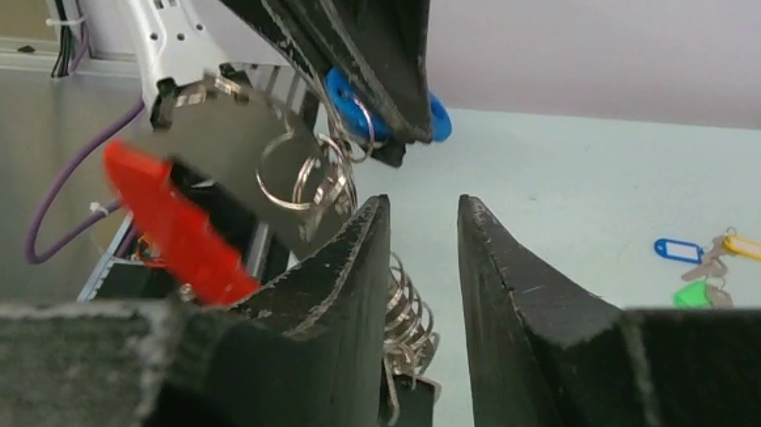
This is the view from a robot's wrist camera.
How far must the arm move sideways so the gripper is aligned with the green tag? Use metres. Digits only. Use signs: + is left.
-0.242
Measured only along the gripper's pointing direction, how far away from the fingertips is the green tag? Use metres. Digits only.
0.132
